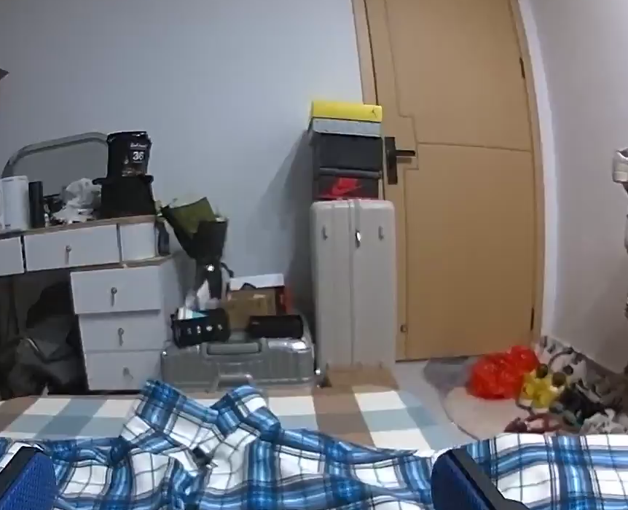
Input: What depth does the camera see pixel (x=222, y=505) at? In cm, please.
Output: It's 34 cm away.
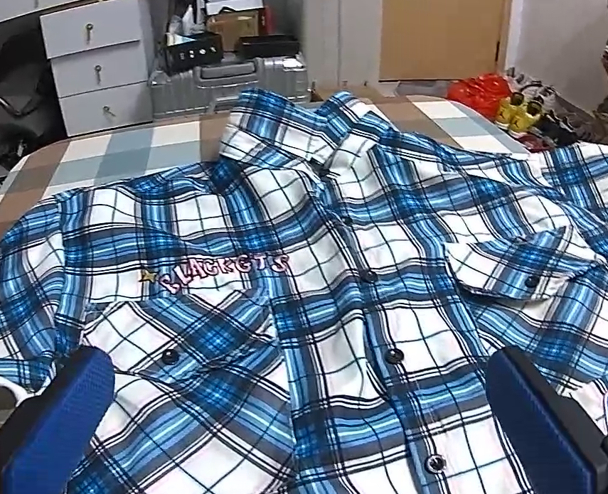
Input: What depth does the camera see pixel (x=262, y=127) at? In cm, please.
Output: It's 39 cm away.
